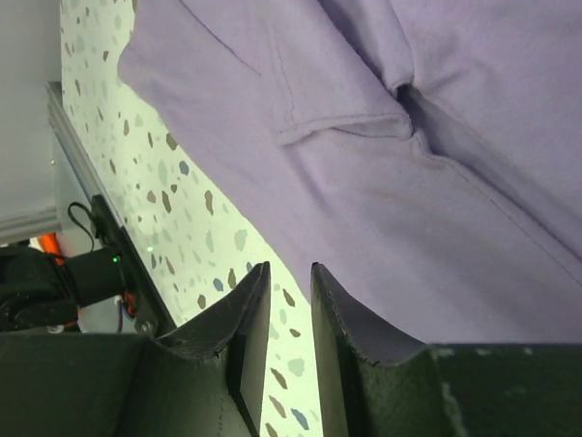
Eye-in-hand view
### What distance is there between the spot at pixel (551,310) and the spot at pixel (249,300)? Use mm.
106 millimeters

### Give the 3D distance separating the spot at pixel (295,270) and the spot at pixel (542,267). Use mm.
133 millimeters

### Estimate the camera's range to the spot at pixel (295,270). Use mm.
232 millimeters

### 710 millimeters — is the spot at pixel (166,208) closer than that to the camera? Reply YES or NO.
YES

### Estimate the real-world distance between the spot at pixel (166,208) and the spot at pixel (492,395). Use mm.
354 millimeters

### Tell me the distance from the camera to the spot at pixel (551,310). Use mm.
130 millimeters

